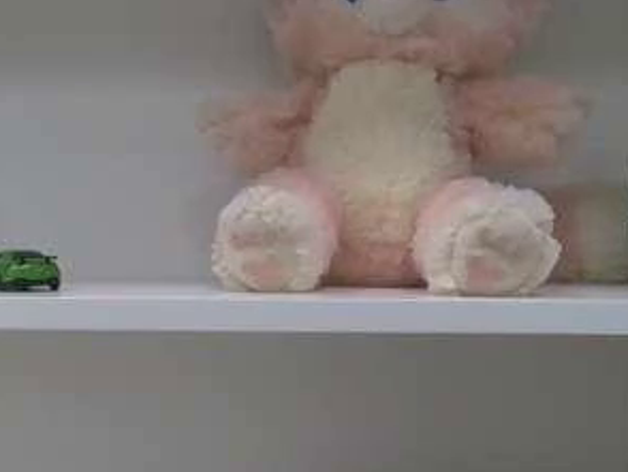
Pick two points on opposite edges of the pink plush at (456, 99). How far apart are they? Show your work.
Actual size ≈ 20.7 cm
Opposite edges: (257, 96), (578, 102)
Apparent size = √((578 - 257)² + (102 - 96)²) = 321 px
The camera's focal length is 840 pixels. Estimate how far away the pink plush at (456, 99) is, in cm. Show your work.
Depth = focal length × actual size / apparent size = 840 × 20.7 / 321 = 54.2 cm
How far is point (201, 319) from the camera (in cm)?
45.7
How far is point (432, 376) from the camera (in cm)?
69.1
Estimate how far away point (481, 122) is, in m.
0.551
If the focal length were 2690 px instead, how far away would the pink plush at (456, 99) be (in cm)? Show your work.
Depth = focal length × actual size / apparent size = 2690 × 20.7 / 321 = 173.5 cm
